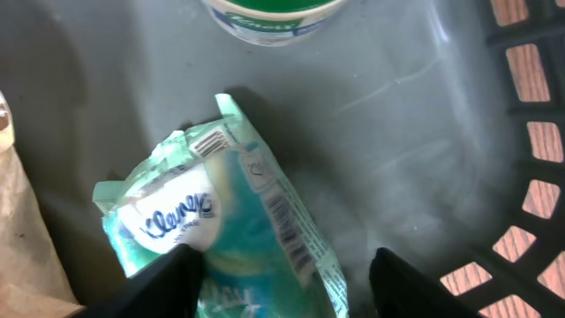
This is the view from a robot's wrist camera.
> Looking at the image, how far left or right of the fingertips is the brown bag @ column 36, row 294?
Left 11 centimeters
> Distance between end-effector fingertips and the white barcode label @ column 213, row 142?
Approx. 5 centimeters
> Please tell me how far I should go up or down in the gripper's frame to center on the brown bag @ column 36, row 294.
Down 4 centimeters
> Would a 0.7 centimeters advance of the TCP along its approach vector fall short of the brown bag @ column 36, row 294?
Yep
